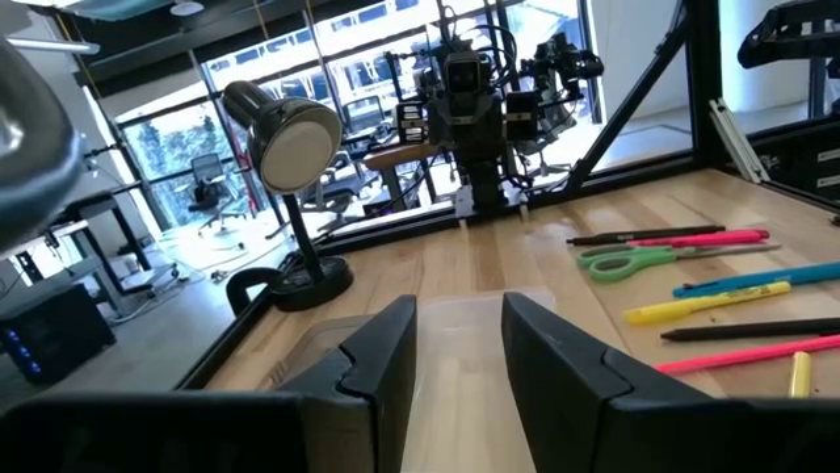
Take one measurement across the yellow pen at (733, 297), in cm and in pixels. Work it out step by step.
True span ≈ 13.6 cm
Opposite edges: (628, 320), (790, 286)
Span in pixels = √((790 - 628)² + (320 - 286)²) = 166 px
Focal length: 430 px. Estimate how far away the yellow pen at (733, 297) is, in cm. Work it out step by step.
Distance = focal length × true span / span in pixels = 430 × 13.6 / 166 = 35.2 cm
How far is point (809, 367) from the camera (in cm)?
28.2
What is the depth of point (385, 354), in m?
0.071
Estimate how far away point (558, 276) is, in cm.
49.9
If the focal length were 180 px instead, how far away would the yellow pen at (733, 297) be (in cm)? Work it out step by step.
Distance = focal length × true span / span in pixels = 180 × 13.6 / 166 = 14.7 cm
